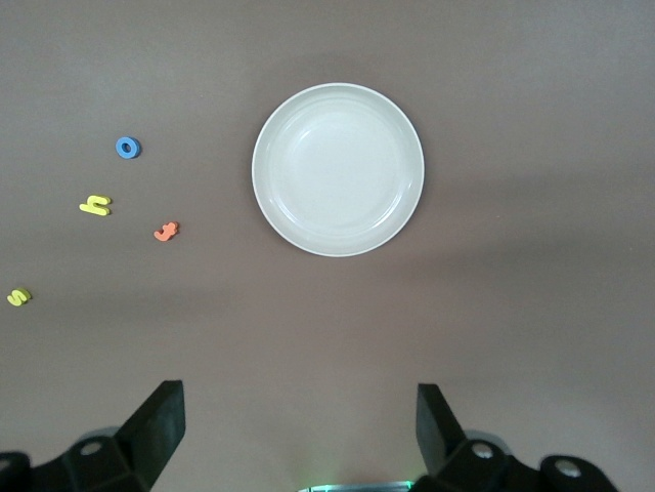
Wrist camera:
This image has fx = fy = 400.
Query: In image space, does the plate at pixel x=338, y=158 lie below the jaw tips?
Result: no
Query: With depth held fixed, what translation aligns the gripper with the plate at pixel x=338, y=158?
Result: 0.023 m right, then 0.129 m up
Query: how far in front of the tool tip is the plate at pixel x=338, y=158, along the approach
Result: 0.322 m
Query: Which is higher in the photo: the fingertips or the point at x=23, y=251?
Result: the point at x=23, y=251
